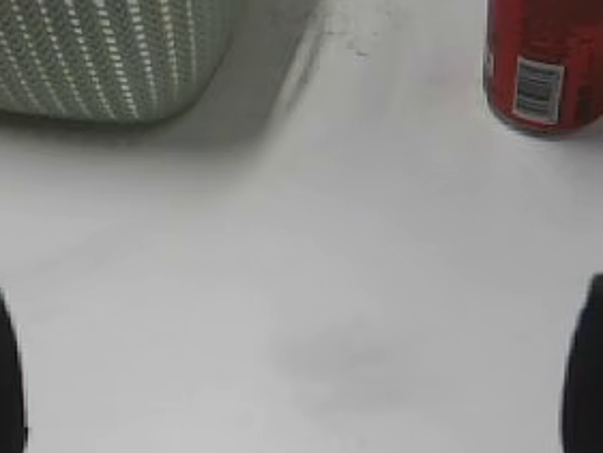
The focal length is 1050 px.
### From this vantage point, how far off is pixel <492, 434>? Report lengths in centimetres. Return JSON.
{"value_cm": 34.9}

### From this vantage point, how far off is pixel <50, 33>? Report lengths in centimetres. Return JSON.
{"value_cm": 38.7}

### From this vantage point, how far off is pixel <230, 84>? Report lengths in centimetres. Return JSON.
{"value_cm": 46.2}

### From this vantage point, how far off is pixel <438, 445>? Report lengths in centimetres. Return JSON.
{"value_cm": 34.9}

